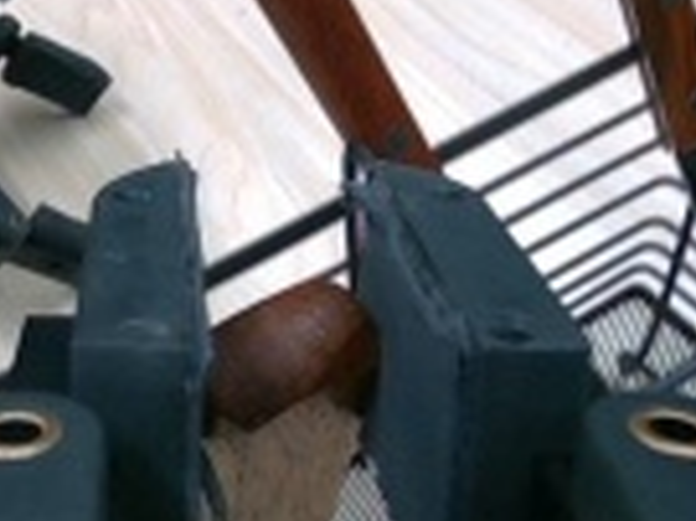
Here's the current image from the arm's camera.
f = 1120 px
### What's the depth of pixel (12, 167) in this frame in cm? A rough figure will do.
44

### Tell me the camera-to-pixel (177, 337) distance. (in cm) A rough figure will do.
8

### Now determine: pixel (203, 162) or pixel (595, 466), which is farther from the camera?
pixel (203, 162)

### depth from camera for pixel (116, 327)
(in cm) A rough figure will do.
8

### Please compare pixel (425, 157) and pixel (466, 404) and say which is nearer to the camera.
pixel (466, 404)

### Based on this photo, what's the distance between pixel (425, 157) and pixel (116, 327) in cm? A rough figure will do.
16

